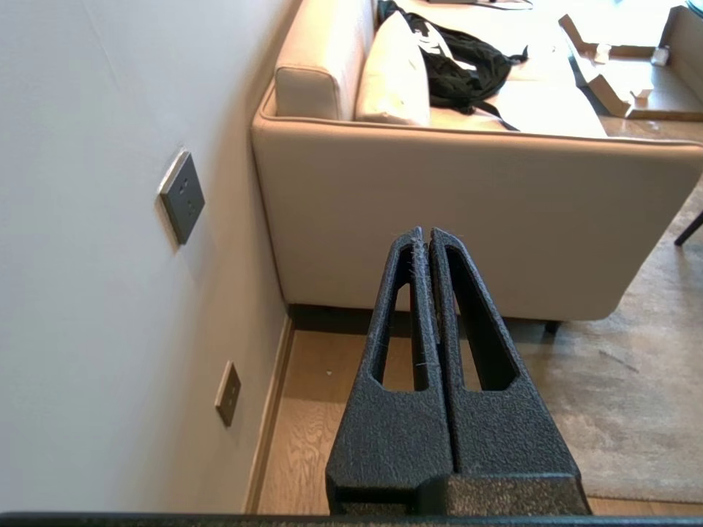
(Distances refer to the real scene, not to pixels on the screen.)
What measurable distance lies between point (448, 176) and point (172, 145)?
50.9 cm

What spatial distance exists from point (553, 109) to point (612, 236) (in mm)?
575

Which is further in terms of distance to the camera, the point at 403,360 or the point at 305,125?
the point at 403,360

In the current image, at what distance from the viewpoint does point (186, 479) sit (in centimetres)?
67.6

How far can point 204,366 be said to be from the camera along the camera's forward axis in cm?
72.3

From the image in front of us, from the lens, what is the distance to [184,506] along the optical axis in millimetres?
677

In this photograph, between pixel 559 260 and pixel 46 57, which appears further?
pixel 559 260

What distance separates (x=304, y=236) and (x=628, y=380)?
3.093 ft

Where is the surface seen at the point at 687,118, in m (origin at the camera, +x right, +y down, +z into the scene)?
(1.562, -0.676, 2.123)

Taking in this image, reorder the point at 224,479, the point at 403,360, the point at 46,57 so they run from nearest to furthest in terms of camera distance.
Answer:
1. the point at 46,57
2. the point at 224,479
3. the point at 403,360

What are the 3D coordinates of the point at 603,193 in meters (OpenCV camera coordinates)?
(0.486, -0.135, 0.893)

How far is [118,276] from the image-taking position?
48.3 cm

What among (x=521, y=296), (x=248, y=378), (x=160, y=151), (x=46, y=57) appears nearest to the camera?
(x=46, y=57)

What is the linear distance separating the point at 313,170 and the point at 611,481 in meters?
0.977

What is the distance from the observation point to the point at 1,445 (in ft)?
1.133

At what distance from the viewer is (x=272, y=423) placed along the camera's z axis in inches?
45.49

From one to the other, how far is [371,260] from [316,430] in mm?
441

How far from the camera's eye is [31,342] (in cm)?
36.8

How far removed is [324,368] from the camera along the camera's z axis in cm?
128.8

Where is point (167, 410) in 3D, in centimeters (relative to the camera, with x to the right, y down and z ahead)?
(-22.6, 18.2, 60.5)

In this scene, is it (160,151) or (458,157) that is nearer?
(160,151)

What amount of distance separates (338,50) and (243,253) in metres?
0.416

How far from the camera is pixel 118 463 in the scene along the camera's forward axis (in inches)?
19.58
